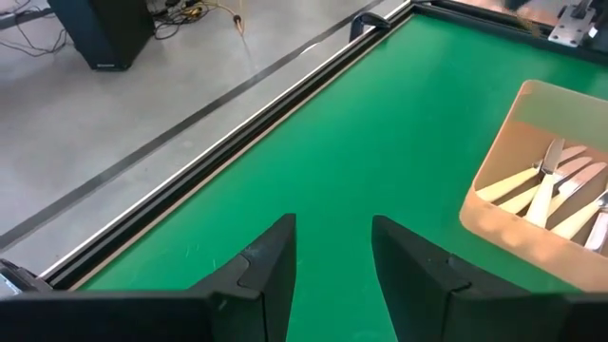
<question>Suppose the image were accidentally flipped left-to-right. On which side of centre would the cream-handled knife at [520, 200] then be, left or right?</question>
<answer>Left</answer>
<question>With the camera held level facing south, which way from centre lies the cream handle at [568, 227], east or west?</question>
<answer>West</answer>
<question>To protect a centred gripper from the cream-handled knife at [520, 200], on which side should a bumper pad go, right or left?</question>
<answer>Right</answer>
